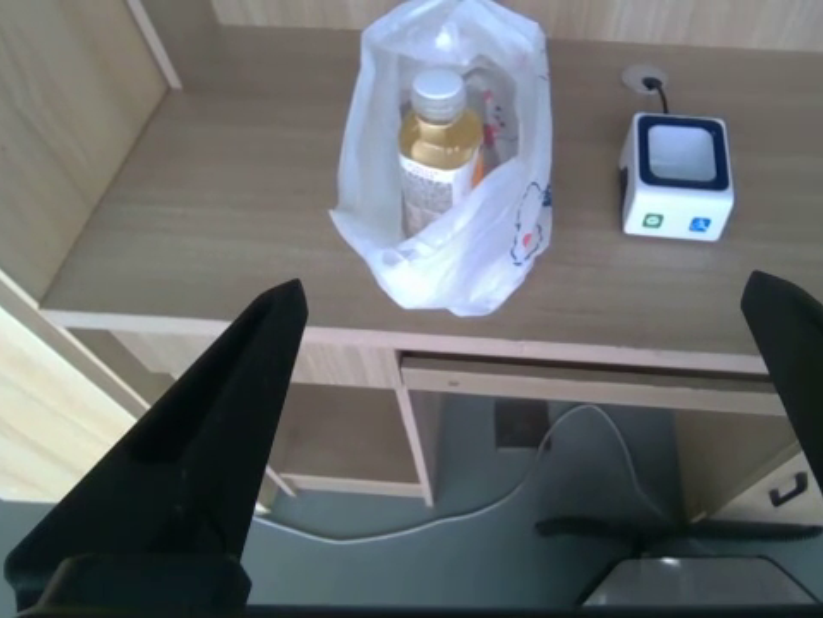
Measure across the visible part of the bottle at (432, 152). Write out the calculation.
Actual span ~ 6.2 cm
Opposite edges: (400, 152), (480, 152)
Span in pixels = 480 - 400 = 80 px
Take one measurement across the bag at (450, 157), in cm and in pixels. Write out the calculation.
Actual span ~ 17.8 cm
Opposite edges: (340, 157), (549, 157)
Span in pixels = 549 - 340 = 209 px
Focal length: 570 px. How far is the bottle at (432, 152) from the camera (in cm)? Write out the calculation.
Distance = focal length * actual span / span in pixels = 570 * 6.2 / 80 = 44.2 cm
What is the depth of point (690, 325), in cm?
50.8
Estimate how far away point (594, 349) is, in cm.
49.8
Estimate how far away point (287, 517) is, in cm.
110.8
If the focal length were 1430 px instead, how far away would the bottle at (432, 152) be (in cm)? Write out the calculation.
Distance = focal length * actual span / span in pixels = 1430 * 6.2 / 80 = 110.8 cm
